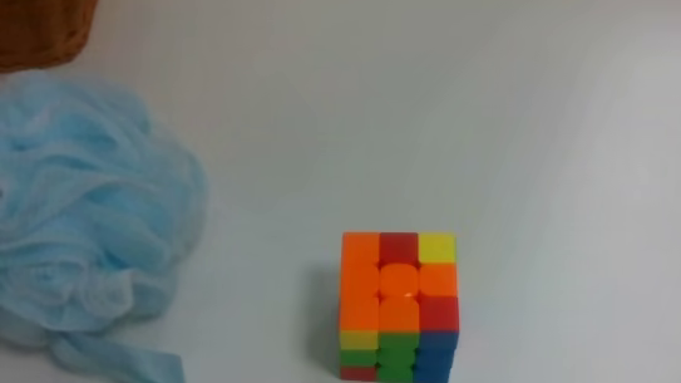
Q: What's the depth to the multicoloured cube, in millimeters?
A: 317
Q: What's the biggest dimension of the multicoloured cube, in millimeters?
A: 70
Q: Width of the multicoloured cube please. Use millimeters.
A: 49
